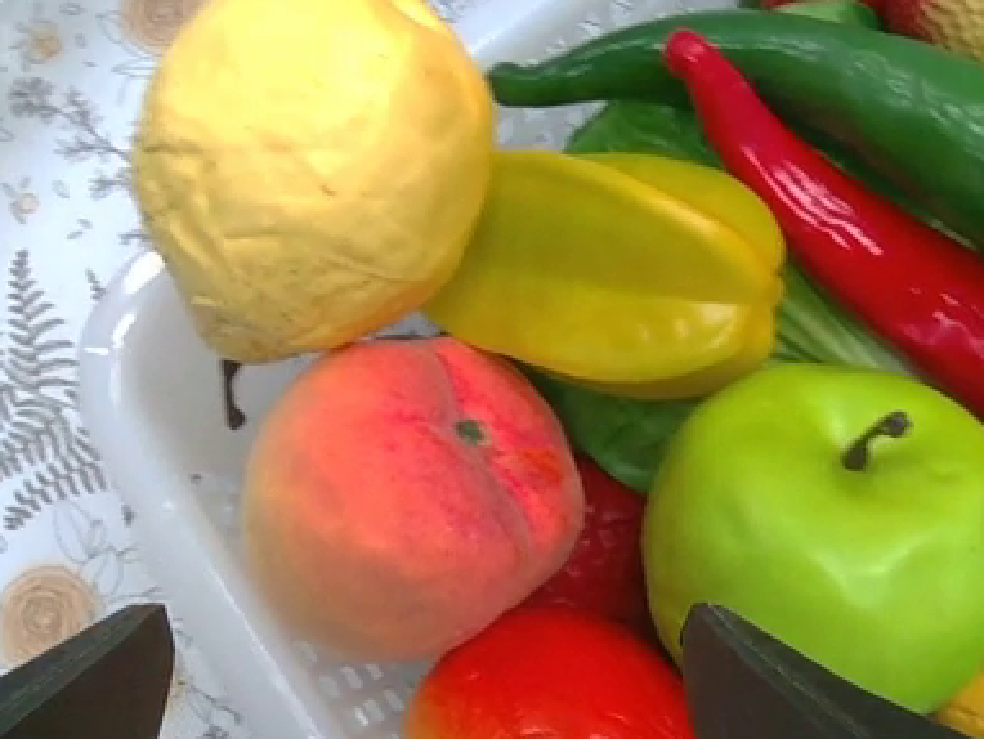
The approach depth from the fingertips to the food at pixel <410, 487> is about 53 mm.
